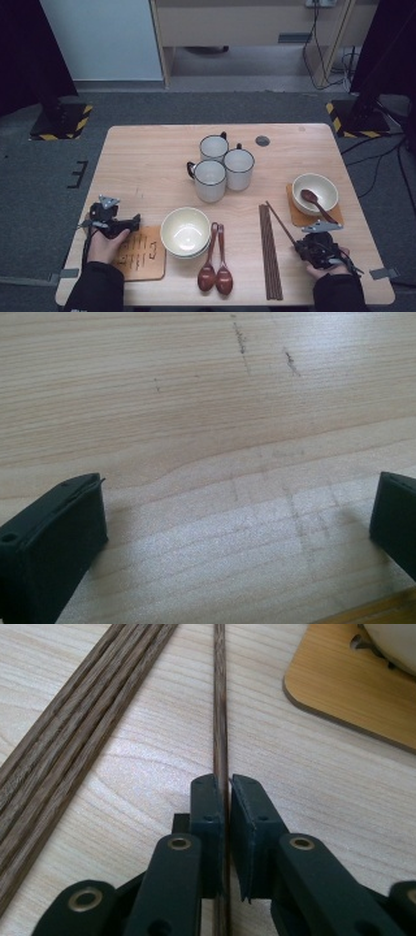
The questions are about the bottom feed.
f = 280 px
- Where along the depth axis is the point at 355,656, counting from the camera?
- 134 mm
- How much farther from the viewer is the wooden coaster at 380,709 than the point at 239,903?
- 38 mm
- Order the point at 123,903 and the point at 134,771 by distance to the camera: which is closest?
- the point at 123,903
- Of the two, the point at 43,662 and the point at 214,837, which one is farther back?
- the point at 43,662
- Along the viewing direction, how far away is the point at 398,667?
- 131 mm
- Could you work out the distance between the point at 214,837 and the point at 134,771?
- 59 mm
